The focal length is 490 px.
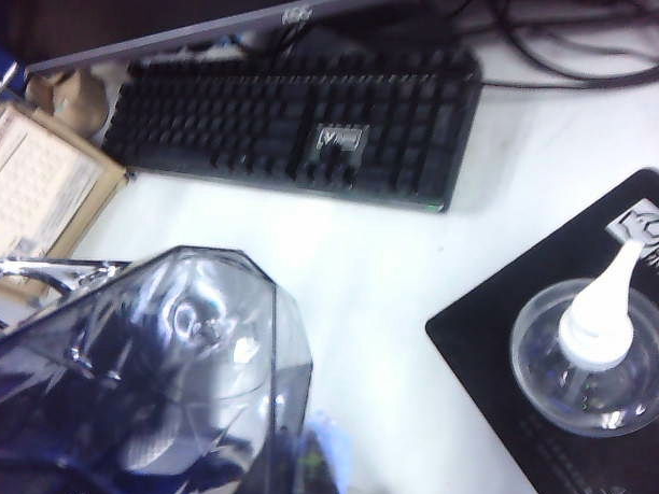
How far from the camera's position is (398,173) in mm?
394

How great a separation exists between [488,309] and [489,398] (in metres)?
0.065

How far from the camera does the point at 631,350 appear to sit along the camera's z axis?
240 millimetres

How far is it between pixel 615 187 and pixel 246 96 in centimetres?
34.5

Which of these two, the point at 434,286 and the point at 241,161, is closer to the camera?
the point at 434,286

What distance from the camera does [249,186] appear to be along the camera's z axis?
1.687ft

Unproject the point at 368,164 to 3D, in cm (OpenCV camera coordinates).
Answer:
(3.3, -7.0, 41.0)

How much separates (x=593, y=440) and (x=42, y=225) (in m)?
0.565

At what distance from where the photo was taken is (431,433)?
0.356m

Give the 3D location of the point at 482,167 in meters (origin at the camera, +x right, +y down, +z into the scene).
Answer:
(0.130, -0.068, 0.414)

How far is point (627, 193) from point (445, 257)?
13.9 cm

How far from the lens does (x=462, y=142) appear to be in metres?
0.394

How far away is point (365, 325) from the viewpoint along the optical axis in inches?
16.00

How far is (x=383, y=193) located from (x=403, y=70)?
10.7 centimetres

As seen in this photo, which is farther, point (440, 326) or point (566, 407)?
point (440, 326)

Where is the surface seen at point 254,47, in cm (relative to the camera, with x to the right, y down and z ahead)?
(-7.9, -21.1, 52.4)

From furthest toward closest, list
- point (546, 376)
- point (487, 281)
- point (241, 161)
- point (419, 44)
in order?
point (241, 161) → point (419, 44) → point (487, 281) → point (546, 376)

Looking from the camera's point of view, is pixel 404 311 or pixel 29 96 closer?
pixel 404 311

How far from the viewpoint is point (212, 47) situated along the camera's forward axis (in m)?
0.562

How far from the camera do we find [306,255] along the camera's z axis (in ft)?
1.494

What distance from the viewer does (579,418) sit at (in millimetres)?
255

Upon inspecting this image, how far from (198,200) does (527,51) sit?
1.168 feet

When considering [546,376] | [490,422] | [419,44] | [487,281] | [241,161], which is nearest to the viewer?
[546,376]
